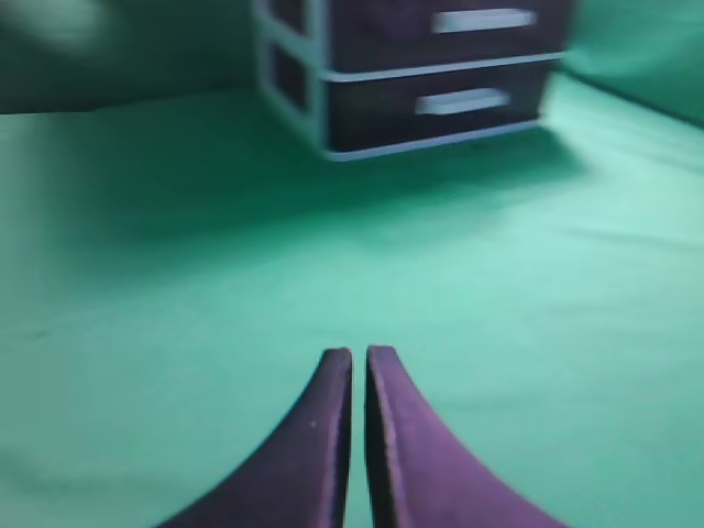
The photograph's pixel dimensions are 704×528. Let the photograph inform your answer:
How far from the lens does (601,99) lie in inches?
33.01

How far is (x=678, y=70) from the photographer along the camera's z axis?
2.555 ft

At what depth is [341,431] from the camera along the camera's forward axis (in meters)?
0.085

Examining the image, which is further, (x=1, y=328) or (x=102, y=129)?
(x=102, y=129)

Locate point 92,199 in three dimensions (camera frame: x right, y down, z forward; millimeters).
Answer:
(-245, -44, 517)

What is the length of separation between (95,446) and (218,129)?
43.3cm

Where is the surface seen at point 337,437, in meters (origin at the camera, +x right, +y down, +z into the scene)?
(-0.002, 0.029, 0.082)

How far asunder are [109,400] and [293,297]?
5.78 inches

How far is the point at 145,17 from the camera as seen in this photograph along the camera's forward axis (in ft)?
2.166

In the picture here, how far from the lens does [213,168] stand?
583 millimetres

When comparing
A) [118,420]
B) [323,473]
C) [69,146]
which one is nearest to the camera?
[323,473]

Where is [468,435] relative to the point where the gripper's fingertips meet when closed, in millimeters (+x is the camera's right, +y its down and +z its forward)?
(69, 85, 214)

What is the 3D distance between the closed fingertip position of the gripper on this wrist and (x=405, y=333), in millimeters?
286

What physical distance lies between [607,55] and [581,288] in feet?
1.869

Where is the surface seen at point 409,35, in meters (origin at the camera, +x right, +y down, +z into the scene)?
(0.061, -0.220, 0.569)

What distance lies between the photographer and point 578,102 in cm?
82.4

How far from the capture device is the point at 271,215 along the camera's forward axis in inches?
20.44

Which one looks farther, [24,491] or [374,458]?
[24,491]

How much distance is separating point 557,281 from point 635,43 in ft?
1.804

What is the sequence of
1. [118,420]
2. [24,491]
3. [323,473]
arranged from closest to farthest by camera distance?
1. [323,473]
2. [24,491]
3. [118,420]

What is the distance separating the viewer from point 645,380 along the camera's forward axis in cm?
38.1

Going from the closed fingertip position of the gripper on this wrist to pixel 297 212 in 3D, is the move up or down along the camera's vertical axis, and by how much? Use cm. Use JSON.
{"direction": "up", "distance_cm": 6.4}

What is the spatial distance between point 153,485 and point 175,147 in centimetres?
40.8

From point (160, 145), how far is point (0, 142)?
0.164 meters

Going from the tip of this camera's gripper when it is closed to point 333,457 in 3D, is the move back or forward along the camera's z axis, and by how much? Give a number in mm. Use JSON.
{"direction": "back", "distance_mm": 44}

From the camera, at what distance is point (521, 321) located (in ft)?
1.381
